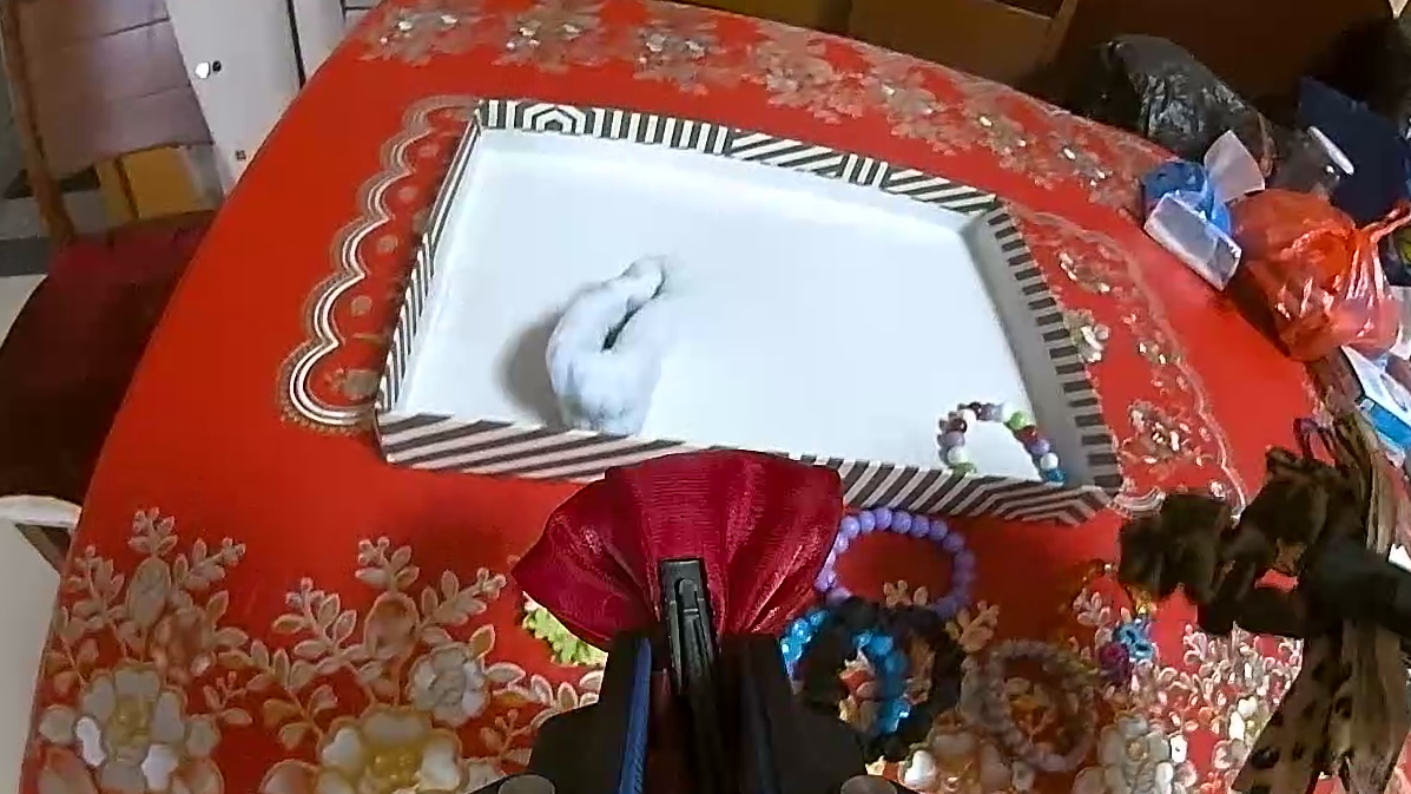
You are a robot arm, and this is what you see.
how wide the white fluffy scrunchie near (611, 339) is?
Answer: 42 millimetres
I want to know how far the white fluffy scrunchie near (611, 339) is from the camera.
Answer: 271 millimetres
